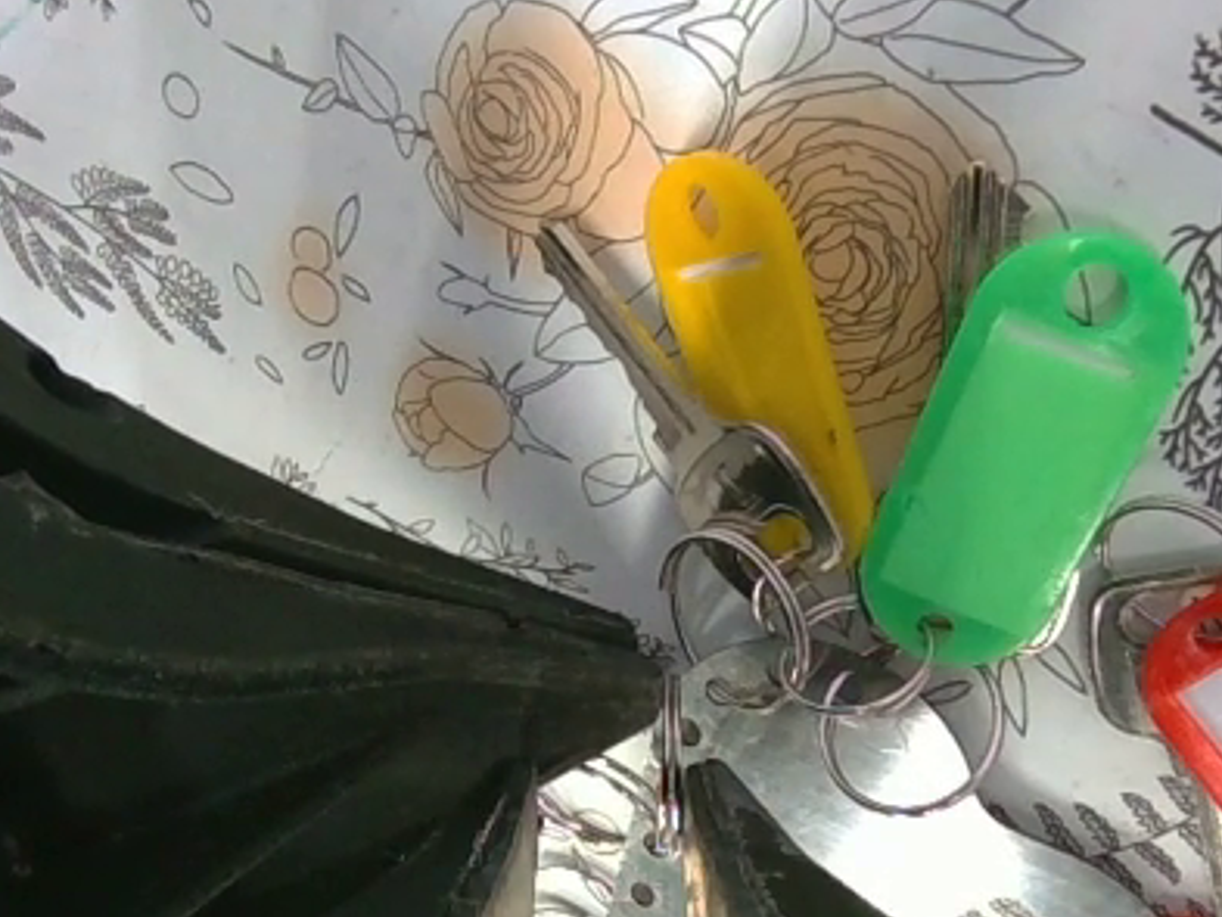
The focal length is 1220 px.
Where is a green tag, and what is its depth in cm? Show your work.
Pixel: (1046, 408)
Edges: (918, 654), (1127, 236)
Apparent span = √((1127 - 918)² + (654 - 236)²) = 467 px
Physical span ≈ 4.9 cm
Depth = focal length · physical span / apparent span = 1220 · 4.9 / 467 = 12.8 cm
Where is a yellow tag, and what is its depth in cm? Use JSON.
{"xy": [735, 284], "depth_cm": 13.1}
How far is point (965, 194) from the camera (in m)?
0.125
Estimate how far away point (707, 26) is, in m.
0.131
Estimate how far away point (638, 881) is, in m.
0.184
